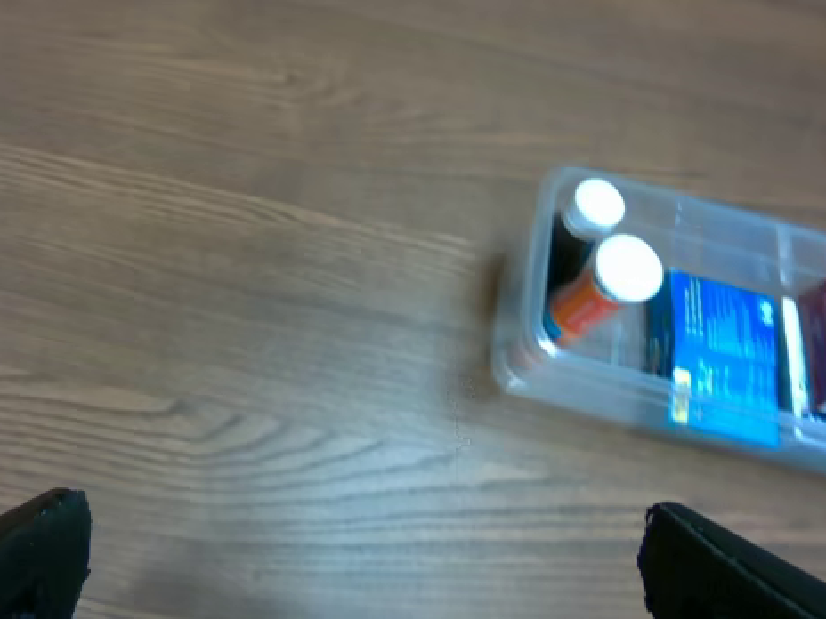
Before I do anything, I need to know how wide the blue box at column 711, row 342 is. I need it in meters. The estimated width of the blue box at column 711, row 342 is 0.086 m.
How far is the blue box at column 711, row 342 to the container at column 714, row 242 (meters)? distance from the blue box at column 711, row 342 to the container at column 714, row 242 is roughly 0.069 m
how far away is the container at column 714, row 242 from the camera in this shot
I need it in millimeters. The estimated depth of the container at column 714, row 242 from the camera is 389 mm.
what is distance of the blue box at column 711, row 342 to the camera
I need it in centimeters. Along the camera's viewing axis, the blue box at column 711, row 342 is 40.1 cm out.
